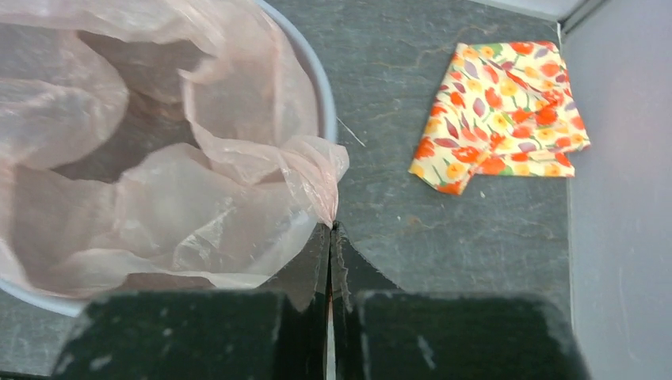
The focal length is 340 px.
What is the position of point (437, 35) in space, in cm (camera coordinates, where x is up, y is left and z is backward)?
(27.6, -18.3, -60.3)

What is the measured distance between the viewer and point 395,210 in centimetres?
51.0

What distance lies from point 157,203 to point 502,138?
50.4cm

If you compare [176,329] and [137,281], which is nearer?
[176,329]

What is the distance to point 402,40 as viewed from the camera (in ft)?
1.933

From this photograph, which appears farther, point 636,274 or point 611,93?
point 611,93

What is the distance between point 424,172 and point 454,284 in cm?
16.9

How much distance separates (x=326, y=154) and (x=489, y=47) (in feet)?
1.834

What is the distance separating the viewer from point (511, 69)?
58.1 cm

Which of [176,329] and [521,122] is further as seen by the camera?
[521,122]

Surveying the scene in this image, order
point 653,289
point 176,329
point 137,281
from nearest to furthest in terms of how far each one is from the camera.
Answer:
point 176,329 < point 137,281 < point 653,289

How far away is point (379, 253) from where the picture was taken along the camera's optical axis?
0.491m

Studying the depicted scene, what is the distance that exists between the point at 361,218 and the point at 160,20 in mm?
358

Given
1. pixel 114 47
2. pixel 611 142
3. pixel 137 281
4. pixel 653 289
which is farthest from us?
pixel 611 142

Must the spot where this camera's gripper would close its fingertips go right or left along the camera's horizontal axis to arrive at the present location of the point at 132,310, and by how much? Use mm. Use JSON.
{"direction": "left", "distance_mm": 18}

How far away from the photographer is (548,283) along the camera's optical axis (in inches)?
20.29

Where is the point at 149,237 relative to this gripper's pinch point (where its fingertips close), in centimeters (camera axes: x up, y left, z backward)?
(-1.2, 11.2, -6.0)

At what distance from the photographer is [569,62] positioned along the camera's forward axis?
0.660 m

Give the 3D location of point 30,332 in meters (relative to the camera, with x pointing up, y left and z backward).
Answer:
(-0.171, 0.366, -0.410)

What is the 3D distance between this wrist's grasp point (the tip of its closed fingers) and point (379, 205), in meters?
0.366

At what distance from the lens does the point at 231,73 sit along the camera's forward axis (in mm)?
217

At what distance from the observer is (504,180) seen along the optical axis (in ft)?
1.799

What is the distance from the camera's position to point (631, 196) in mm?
489

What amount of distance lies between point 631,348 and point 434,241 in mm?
286

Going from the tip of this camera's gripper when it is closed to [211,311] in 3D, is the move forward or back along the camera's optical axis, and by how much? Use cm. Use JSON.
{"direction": "back", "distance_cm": 11.7}

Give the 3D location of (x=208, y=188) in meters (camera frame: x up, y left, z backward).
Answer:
(0.001, 0.077, -0.211)

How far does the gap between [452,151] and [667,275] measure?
0.998ft
